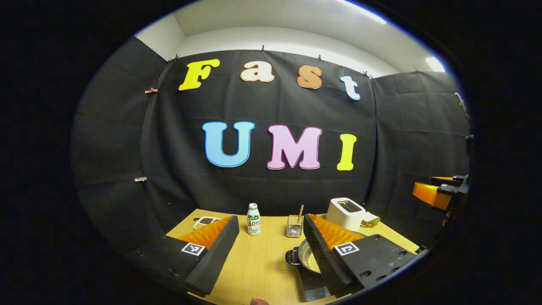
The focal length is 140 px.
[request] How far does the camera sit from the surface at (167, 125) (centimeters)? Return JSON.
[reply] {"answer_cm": 74.1}
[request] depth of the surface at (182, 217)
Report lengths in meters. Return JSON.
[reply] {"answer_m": 0.766}
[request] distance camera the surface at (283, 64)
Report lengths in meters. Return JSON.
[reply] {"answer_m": 0.816}
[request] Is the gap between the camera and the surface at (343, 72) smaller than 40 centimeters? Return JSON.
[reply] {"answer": false}
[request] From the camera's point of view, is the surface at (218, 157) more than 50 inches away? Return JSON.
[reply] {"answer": false}
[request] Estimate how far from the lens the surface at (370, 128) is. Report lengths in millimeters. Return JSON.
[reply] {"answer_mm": 889}
